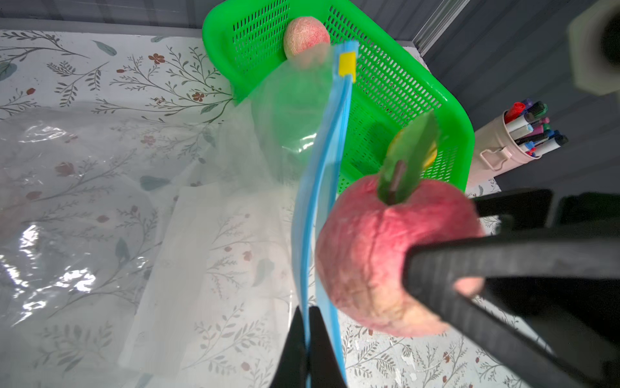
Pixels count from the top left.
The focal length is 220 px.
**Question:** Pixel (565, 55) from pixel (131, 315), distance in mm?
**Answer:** approximately 780 mm

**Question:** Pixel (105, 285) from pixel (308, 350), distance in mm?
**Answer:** approximately 244 mm

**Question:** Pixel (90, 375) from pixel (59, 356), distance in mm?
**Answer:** approximately 30 mm

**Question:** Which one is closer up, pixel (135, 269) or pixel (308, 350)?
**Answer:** pixel (308, 350)

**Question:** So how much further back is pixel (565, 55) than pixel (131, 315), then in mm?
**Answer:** approximately 207 mm

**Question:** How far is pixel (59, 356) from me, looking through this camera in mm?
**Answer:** approximately 185 mm

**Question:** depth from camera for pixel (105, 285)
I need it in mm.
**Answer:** approximately 209 mm

